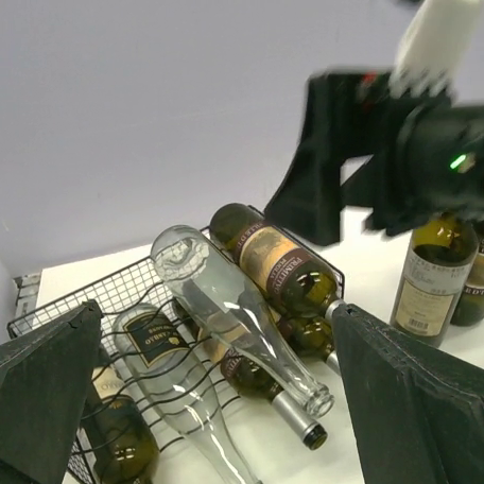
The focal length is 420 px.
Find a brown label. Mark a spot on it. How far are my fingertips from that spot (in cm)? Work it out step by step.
Where the fingertips would meet: pixel (218, 312), depth ≈ 14.9 cm
Brown label: pixel (152, 331), depth ≈ 54.6 cm
Ahead = object depth − fingertip depth = 54.6 − 14.9 = 39.7 cm
Right of the fingertips ≈ -10.4 cm
Down from the fingertips ≈ 7.6 cm
Total distance = √(ahead² + right² + down²) = √(39.7² + (-10.4)² + 7.6²) = 41.7 cm
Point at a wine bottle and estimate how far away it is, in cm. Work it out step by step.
Pixel: (121, 439)
Edges: (88, 440), (146, 424)
Span in pixels = √((146 − 88)² + (440 − 424)²) = 60 px
Actual span ≈ 6.6 cm
Distance = focal length × actual span / span in pixels = 420 × 6.6 / 60 = 46.2 cm
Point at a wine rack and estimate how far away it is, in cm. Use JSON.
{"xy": [135, 283], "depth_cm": 74.4}
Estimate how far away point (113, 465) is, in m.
0.439
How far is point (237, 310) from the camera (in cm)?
46.4
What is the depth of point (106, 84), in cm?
63.0
